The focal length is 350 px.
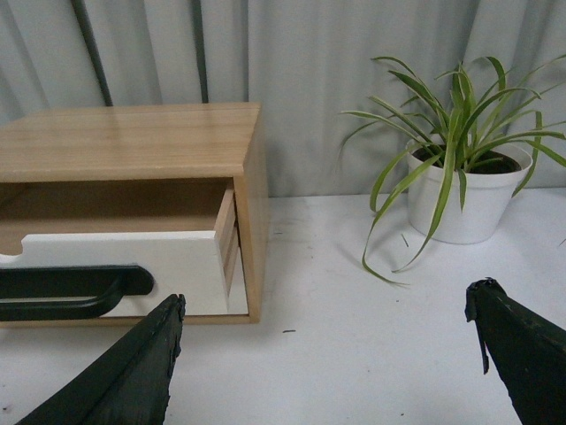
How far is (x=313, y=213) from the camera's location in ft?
2.203

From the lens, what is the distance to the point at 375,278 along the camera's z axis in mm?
507

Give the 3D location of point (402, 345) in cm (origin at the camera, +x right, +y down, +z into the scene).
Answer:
(13.8, 14.9, 40.5)

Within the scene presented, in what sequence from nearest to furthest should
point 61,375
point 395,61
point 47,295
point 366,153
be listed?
1. point 47,295
2. point 61,375
3. point 395,61
4. point 366,153

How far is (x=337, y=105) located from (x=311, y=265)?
0.285 meters

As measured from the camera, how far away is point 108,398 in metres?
0.065

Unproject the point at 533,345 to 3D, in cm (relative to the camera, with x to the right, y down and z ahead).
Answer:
(5.6, 2.9, 7.7)

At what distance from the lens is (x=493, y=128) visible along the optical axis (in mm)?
547

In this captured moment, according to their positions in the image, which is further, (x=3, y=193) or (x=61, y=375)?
(x=3, y=193)

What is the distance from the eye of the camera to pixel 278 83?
0.593 meters

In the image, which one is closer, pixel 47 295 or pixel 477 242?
pixel 47 295

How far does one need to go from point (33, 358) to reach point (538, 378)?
0.498 meters

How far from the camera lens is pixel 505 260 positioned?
531mm

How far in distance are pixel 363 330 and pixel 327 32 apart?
0.447 meters

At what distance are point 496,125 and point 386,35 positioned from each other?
0.223m

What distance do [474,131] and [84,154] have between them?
0.531m

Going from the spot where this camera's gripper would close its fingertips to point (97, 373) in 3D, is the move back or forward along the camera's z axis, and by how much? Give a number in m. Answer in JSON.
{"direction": "back", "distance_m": 0.031}

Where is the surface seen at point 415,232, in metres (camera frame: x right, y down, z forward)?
(0.226, 0.027, 0.604)

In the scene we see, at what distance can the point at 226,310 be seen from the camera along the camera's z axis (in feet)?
0.948

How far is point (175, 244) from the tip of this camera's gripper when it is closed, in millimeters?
174

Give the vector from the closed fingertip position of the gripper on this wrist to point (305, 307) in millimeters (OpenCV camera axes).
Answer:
(21, 96, 360)

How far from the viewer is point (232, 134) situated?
1.346ft

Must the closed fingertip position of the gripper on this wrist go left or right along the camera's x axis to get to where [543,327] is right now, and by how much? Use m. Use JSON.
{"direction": "right", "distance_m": 0.050}

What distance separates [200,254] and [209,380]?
18.9 cm

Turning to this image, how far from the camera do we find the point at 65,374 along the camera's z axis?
387mm

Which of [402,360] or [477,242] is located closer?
[402,360]

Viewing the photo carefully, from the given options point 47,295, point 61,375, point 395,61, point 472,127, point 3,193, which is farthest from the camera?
point 395,61
